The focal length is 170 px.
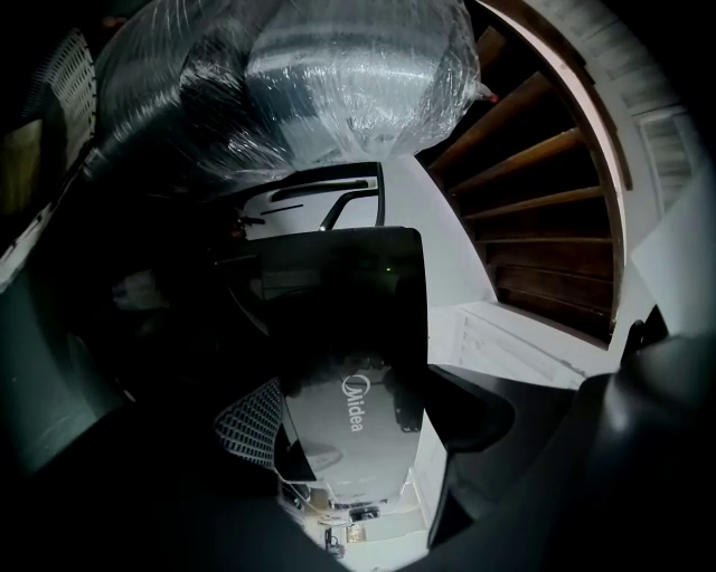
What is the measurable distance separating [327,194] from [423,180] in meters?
1.035

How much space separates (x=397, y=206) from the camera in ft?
4.555

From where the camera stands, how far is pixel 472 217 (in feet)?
4.123

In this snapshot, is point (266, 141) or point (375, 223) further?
point (375, 223)

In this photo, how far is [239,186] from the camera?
0.460m

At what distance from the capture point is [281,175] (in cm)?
48.3

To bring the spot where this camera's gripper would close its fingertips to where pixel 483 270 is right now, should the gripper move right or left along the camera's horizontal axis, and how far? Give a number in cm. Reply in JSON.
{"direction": "right", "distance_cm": 135.8}

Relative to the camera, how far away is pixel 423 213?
1.403 m

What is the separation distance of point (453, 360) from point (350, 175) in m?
3.007

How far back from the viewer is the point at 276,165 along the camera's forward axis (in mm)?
393

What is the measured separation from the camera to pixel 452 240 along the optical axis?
1460mm

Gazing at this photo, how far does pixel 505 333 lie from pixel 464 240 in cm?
104.0

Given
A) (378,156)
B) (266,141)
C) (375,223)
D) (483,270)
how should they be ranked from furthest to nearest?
(483,270) > (375,223) > (378,156) > (266,141)

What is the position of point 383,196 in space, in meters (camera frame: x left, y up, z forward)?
(-0.163, 0.527, 0.911)

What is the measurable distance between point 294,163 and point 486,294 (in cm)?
209.5

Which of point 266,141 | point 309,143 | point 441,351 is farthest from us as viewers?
point 441,351

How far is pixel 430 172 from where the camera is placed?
50.94 inches

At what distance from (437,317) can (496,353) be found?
1.281 metres

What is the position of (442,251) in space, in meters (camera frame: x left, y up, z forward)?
(-0.832, 0.327, 1.491)

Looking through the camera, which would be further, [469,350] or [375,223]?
[469,350]

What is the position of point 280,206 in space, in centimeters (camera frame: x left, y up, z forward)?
(39.9, 42.7, 80.9)

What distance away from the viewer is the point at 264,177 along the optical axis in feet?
1.440

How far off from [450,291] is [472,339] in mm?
1208

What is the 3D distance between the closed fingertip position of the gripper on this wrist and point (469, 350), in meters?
2.901

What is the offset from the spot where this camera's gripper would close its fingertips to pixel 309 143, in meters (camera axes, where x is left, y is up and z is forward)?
(0.116, 0.390, 0.211)

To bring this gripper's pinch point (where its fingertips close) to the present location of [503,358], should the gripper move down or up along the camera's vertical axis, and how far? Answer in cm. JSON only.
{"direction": "down", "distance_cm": 81.6}

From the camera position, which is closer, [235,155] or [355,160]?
[235,155]
